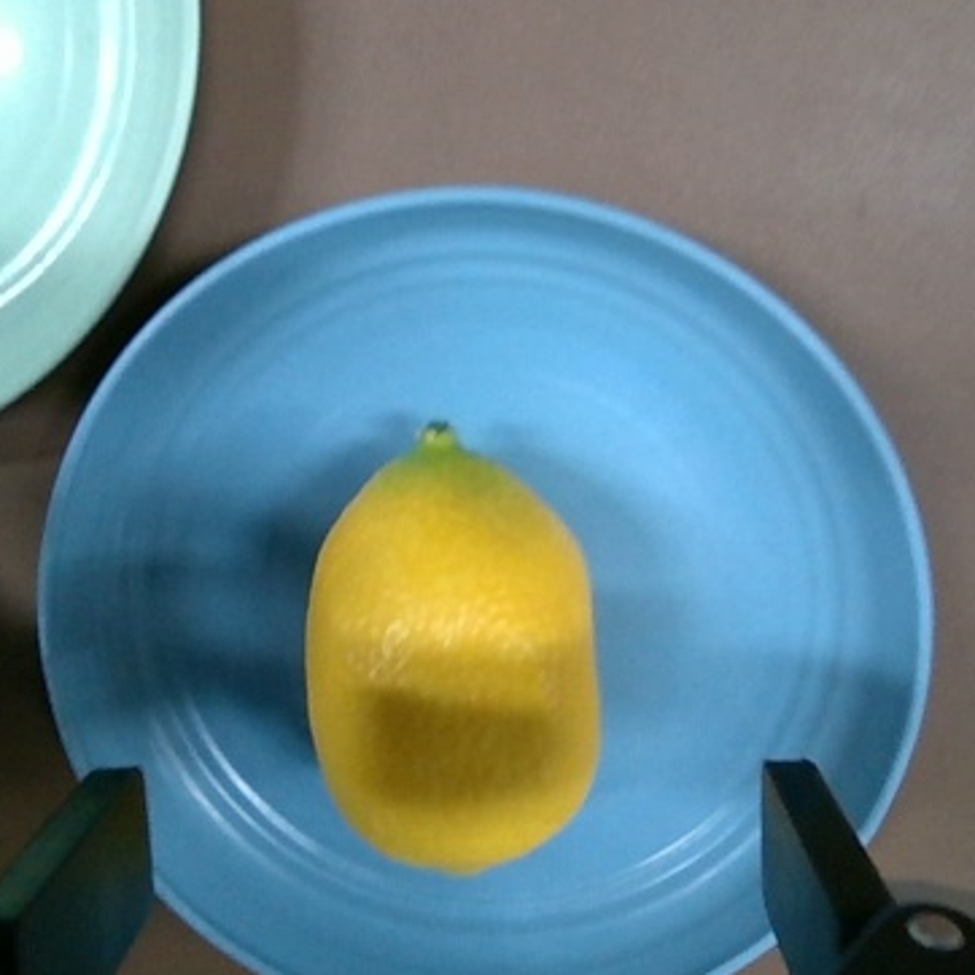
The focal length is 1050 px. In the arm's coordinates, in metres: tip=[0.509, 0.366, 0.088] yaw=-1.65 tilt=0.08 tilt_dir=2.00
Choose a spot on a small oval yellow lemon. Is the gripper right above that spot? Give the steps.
Small oval yellow lemon: at (453, 650)
Spot straight below the gripper: (476, 700)
Offset right in the image ≈ -0.004 m
Offset up in the image ≈ 0.009 m
Image right, in the arm's axes = (cos(yaw), sin(yaw)) = (cos(-1.65), sin(-1.65)) = (-0.079, -0.997)
Image up, in the arm's axes = (-sin(yaw), cos(yaw)) = (0.997, -0.079)
Move = offset right × image right + offset up × image up = -0.004 × (-0.079, -0.997) + 0.009 × (0.997, -0.079) = (0.009, 0.003) m
Target = tip + move = (0.509, 0.366) + (0.009, 0.003) = (0.518, 0.369) m
Distance to move = √(0.009² + 0.003²) = 0.009 m
Lined up (within 0.02 m)? 0.009 < 0.02, so yes
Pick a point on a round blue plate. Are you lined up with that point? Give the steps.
Round blue plate: at (736, 448)
Spot straight below the gripper: (476, 700)
Offset right in the image ≈ 0.053 m
Offset up in the image ≈ 0.035 m
Image right, in the arm's axes = (cos(yaw), sin(yaw)) = (cos(-1.65), sin(-1.65)) = (-0.079, -0.997)
Image up, in the arm's axes = (-sin(yaw), cos(yaw)) = (0.997, -0.079)
Move = offset right × image right + offset up × image up = 0.053 × (-0.079, -0.997) + 0.035 × (0.997, -0.079) = (0.031, -0.056) m
Target = tip + move = (0.509, 0.366) + (0.031, -0.056) = (0.540, 0.310) m
Distance to move = √(0.031² + (-0.056)²) = 0.064 m
Lined up (within 0.02 m)? 0.064 ≥ 0.02, so no
